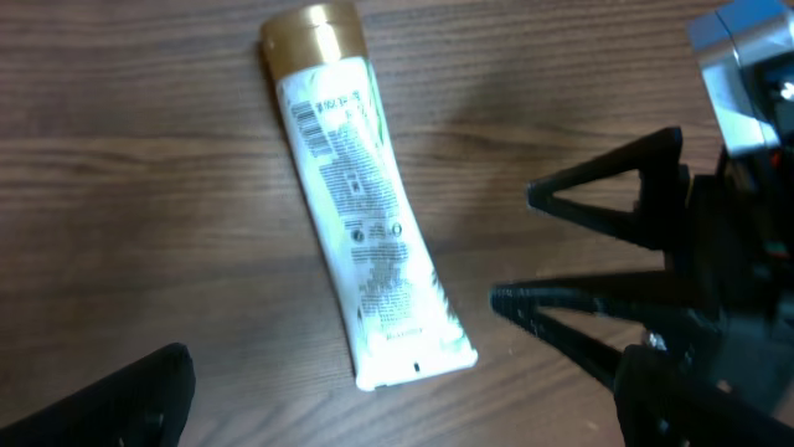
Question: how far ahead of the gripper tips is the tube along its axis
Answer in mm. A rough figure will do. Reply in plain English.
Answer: 109 millimetres more.

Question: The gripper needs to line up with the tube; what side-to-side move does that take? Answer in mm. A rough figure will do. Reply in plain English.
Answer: 5 millimetres right to line up with the tube.

